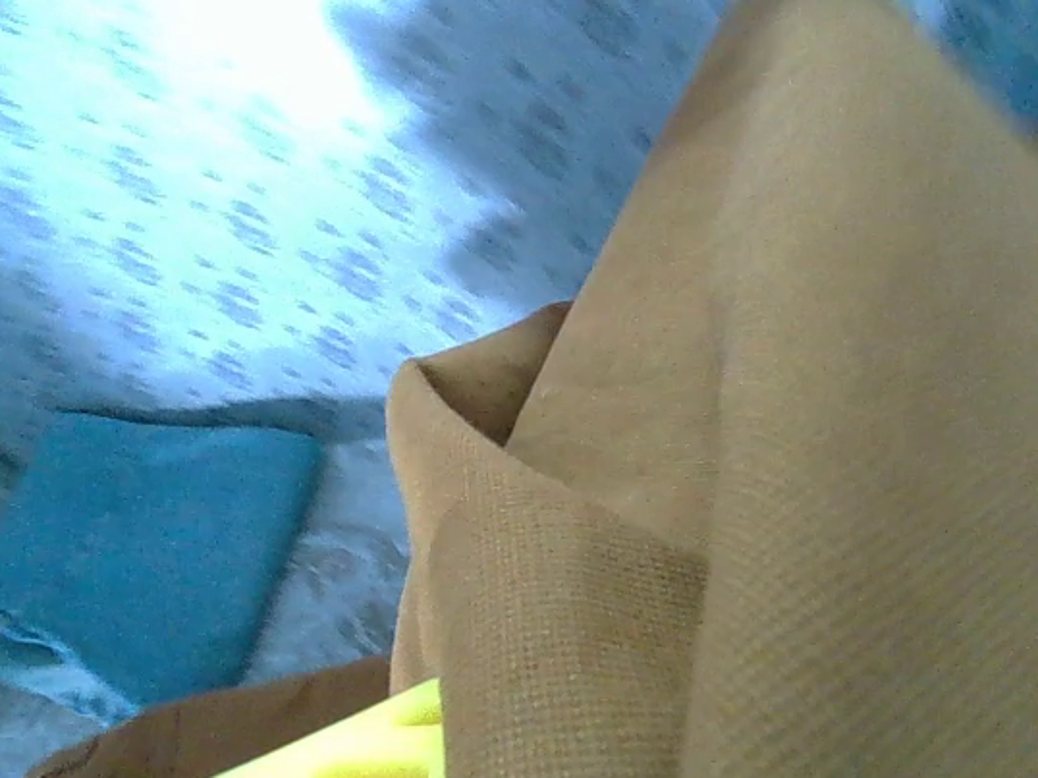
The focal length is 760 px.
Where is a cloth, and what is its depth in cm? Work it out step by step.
Location: (122, 583)
Edge pixels: (66, 704), (176, 428)
Apparent span = √((176 − 66)² + (704 − 428)²) = 297 px
Physical span ≈ 26.0 cm
Distance = focal length × physical span / apparent span = 760 × 26.0 / 297 = 66.5 cm
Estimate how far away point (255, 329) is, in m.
0.646
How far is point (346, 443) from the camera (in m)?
0.720
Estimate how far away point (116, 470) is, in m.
0.736
